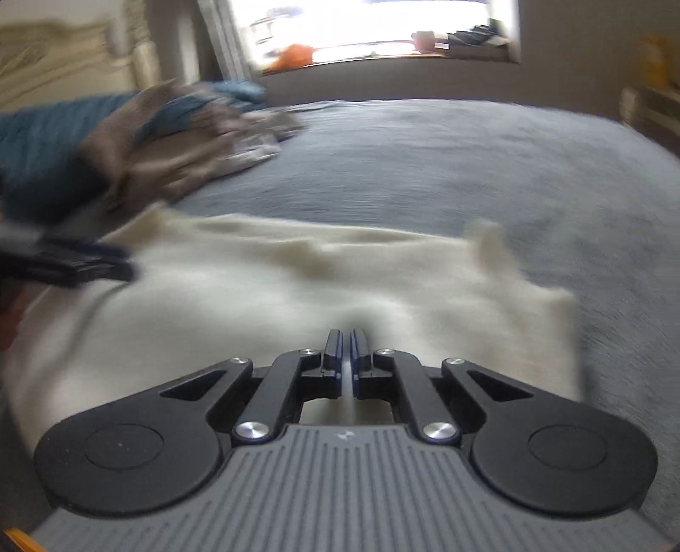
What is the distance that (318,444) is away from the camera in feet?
0.175

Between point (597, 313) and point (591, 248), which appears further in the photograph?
point (591, 248)

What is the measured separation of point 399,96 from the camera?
1471 mm

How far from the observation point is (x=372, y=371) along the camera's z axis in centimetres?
9.7

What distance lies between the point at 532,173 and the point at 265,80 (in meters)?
1.800

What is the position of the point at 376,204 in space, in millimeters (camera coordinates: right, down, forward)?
(35, -75, 365)

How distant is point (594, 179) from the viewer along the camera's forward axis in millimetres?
363

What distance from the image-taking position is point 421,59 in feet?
4.374

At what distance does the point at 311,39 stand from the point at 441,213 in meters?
2.468

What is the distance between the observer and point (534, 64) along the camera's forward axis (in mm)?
1121

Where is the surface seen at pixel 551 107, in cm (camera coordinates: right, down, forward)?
(102.7, -80.9, 119.4)

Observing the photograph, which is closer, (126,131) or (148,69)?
(126,131)

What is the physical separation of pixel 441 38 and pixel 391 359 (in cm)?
190.7

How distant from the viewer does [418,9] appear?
1700mm

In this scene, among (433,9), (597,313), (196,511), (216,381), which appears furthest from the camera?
(433,9)

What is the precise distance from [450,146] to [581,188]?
23.9 centimetres

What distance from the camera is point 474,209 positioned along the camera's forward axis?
1.089 feet

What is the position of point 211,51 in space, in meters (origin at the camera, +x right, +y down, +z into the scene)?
(-0.777, -1.241, 1.378)

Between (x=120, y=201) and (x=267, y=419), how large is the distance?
526 mm

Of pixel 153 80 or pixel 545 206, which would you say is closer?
pixel 545 206

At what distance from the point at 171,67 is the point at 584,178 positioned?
186.5 centimetres

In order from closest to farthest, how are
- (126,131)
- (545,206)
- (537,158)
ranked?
(545,206)
(537,158)
(126,131)

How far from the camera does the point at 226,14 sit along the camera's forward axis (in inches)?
50.96
